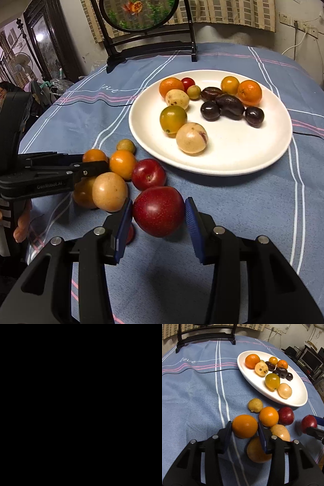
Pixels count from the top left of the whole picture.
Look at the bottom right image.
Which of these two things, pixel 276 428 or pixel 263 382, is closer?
pixel 276 428

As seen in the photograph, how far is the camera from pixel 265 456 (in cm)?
8.5

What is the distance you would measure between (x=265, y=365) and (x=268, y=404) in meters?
0.107

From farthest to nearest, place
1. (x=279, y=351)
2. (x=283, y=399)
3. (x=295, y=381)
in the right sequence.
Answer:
1. (x=279, y=351)
2. (x=295, y=381)
3. (x=283, y=399)

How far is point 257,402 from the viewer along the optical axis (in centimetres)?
13.5

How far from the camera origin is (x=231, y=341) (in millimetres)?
345

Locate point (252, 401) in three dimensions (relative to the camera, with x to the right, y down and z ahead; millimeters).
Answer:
(18, -7, 138)

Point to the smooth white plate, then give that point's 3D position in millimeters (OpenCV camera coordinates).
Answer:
(299, 398), at (175, -18, 188)

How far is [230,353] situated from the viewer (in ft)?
0.819

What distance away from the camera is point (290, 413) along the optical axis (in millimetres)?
126

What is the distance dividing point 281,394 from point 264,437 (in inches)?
5.09

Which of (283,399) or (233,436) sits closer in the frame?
(233,436)

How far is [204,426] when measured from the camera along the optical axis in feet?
0.364

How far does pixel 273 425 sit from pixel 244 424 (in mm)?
56

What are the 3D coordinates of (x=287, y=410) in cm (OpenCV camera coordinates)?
(8.6, 1.1, 13.0)

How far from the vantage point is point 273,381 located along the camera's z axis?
156 millimetres

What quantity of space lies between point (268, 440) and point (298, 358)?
1735 millimetres

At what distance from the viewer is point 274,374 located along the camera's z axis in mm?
160
